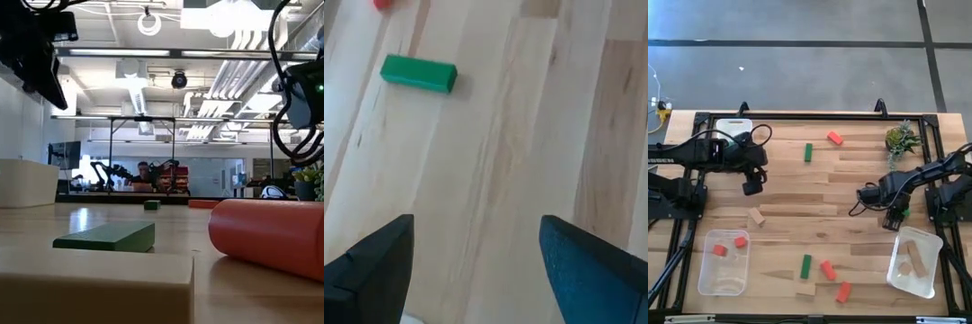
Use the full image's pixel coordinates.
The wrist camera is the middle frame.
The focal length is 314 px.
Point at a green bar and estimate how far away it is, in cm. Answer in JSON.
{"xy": [419, 73], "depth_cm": 30.4}
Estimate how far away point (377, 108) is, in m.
0.32
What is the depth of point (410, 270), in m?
0.10
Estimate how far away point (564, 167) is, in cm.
26.4
